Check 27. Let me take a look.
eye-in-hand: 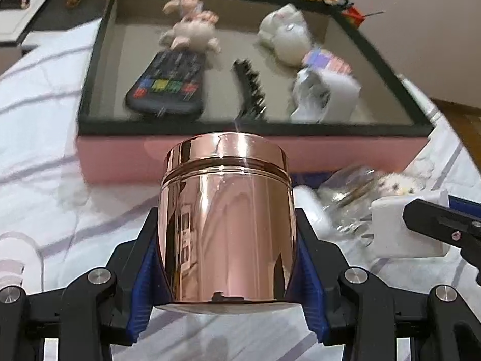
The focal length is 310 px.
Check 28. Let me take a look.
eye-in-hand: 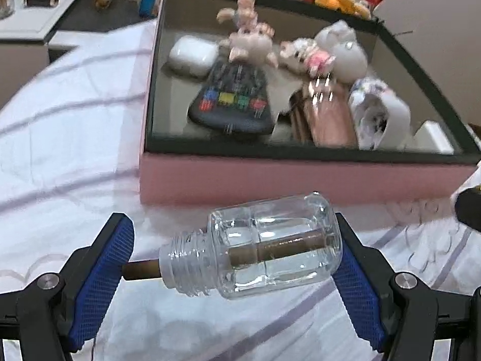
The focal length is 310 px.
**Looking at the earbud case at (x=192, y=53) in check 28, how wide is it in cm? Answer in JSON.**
{"answer_cm": 4.0}

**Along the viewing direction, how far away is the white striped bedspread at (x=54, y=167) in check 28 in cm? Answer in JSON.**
{"answer_cm": 18.1}

